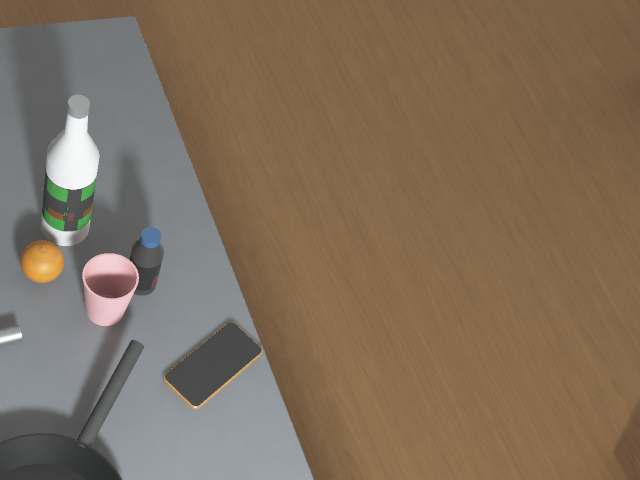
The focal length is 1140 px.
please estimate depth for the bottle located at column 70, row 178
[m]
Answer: The camera is 1.67m from the bottle located at column 70, row 178.
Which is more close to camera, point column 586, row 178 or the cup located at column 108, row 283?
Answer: That would be the cup located at column 108, row 283.
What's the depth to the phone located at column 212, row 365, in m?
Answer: 1.74m or so.
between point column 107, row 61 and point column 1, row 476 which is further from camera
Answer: Point column 107, row 61, by depth.
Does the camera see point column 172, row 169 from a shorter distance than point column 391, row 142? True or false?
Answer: True.
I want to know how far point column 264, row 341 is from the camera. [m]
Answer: 2.86m from the camera.
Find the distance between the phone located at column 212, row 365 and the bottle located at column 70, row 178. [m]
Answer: The distance is about 0.35m.
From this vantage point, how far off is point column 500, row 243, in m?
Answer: 3.23m from the camera.
